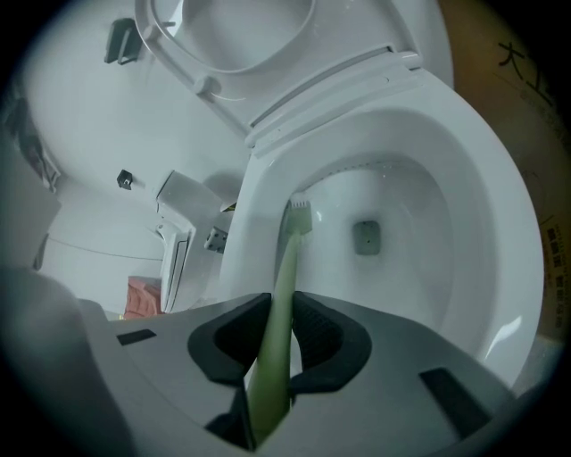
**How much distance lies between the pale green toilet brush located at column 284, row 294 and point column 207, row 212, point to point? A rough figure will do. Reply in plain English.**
Straight-line distance, the pale green toilet brush located at column 284, row 294 to point column 207, row 212: 63 cm.

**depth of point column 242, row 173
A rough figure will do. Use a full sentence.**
Seen from the camera, point column 242, row 173 lies at a depth of 78 cm.

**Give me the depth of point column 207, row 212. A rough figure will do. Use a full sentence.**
Judging by eye, point column 207, row 212 is 60 cm from the camera.

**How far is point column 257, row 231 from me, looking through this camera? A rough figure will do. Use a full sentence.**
Judging by eye, point column 257, row 231 is 21 cm from the camera.

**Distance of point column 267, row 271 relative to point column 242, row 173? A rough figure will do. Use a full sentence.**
A straight line from point column 242, row 173 to point column 267, row 271 would be 73 cm long.

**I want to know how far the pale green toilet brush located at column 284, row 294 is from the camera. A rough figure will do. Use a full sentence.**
The depth of the pale green toilet brush located at column 284, row 294 is 11 cm.

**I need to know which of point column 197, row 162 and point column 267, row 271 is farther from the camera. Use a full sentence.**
Of point column 197, row 162 and point column 267, row 271, the one sitting further away is point column 197, row 162.

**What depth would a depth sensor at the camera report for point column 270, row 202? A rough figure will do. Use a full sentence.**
Point column 270, row 202 is at a depth of 23 cm.

